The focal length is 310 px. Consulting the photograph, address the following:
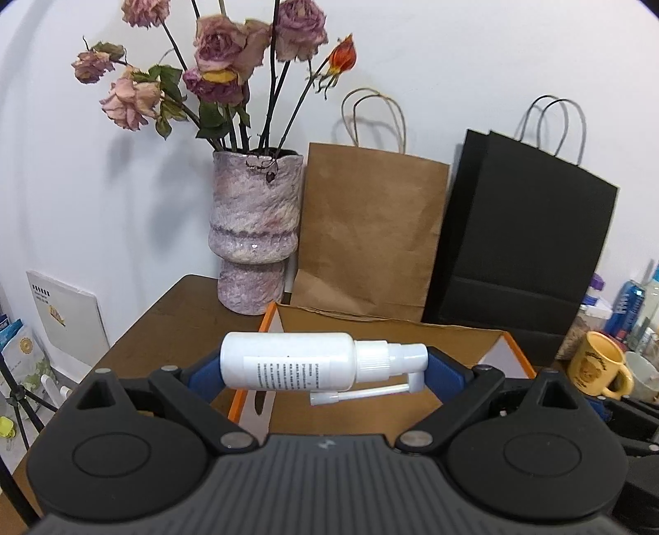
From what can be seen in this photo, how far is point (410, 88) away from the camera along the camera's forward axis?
0.391 metres

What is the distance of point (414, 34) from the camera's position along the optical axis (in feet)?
1.142

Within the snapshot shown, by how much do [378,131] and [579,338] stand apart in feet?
1.658

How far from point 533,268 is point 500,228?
0.085 meters

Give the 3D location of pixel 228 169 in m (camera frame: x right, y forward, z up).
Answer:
(-0.125, 0.358, 0.132)

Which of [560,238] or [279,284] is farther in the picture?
[279,284]

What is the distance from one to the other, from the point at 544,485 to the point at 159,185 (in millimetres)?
634

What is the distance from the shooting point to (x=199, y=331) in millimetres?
408

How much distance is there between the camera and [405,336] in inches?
15.50

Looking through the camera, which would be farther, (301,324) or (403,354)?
(301,324)

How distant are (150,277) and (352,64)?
1.965 feet

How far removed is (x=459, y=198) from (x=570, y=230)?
17.9 centimetres

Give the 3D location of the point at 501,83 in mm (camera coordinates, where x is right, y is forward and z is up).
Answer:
(274, 359, 302)

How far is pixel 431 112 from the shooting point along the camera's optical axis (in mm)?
403

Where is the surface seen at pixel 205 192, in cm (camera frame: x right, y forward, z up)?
(-21.9, 50.7, 14.6)

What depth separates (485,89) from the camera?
0.369m

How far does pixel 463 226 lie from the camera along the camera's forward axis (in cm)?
37.4

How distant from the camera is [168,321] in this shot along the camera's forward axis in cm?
41.5

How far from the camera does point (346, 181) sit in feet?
1.380

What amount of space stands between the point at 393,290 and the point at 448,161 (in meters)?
0.220

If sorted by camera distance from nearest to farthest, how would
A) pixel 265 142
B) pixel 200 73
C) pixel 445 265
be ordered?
pixel 200 73, pixel 265 142, pixel 445 265

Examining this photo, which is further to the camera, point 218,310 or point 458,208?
point 218,310

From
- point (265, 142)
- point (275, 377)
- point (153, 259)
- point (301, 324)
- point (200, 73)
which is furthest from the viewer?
point (153, 259)
